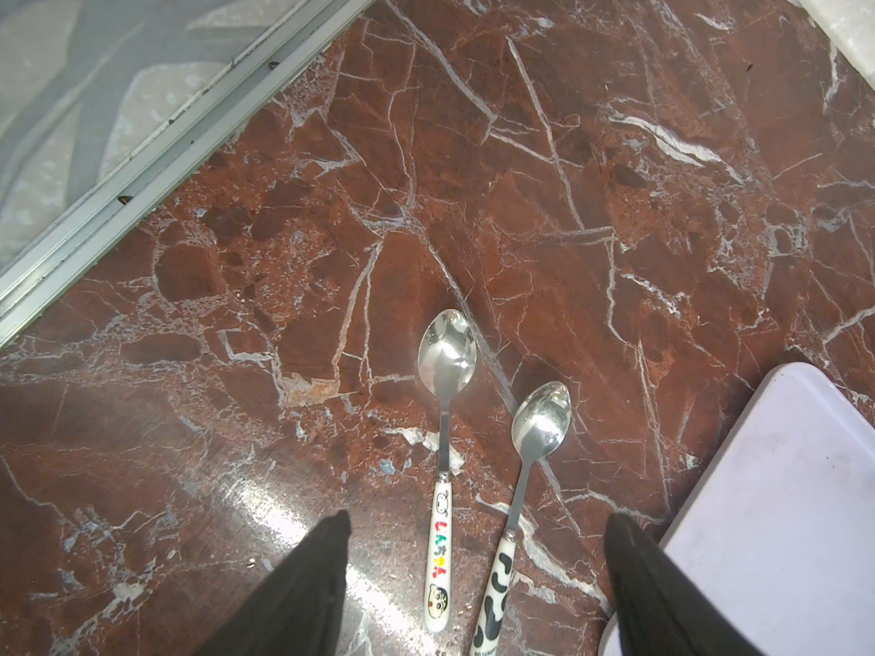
**Question:** how do i move the hand so it points straight at the cow-pattern handle near (496, 591), left/right and up/down
No need to be exact.
**Answer:** Right: 13 mm; down: 151 mm.

**Question:** Please report the left/right offset of the cartoon handle near (440, 552) from the gripper. No need to be exact.
**Answer:** Left: 21 mm.

**Question:** how far forward along the approach axis is the cow-pattern handle near (496, 591) relative to the finger tips
No need to be exact.
**Answer:** Around 71 mm.

